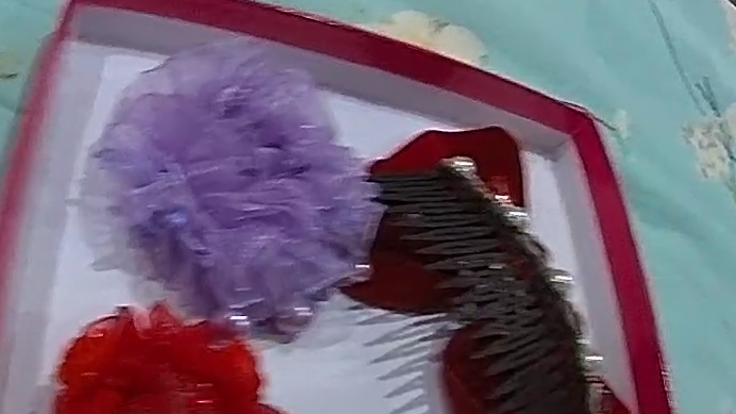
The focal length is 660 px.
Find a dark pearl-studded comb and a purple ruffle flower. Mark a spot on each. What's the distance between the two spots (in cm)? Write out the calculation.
Dark pearl-studded comb: at (521, 351), depth ≈ 18.4 cm
Purple ruffle flower: at (234, 186), depth ≈ 17.3 cm
Gap in the image plane ≈ 9.4 cm
Depth gap = 18.4 - 17.3 = 1.1 cm
Straight-line distance = sqrt(gap in the image plane^2 + depth gap^2) = sqrt(9.4^2 + 1.1^2) = 9.5 cm
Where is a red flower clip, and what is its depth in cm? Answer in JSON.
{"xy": [154, 399], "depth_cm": 13.8}
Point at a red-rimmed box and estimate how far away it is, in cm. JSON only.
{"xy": [630, 287], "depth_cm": 22.2}
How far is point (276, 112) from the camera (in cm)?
18.2
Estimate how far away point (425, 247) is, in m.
0.191
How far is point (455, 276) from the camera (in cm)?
18.9
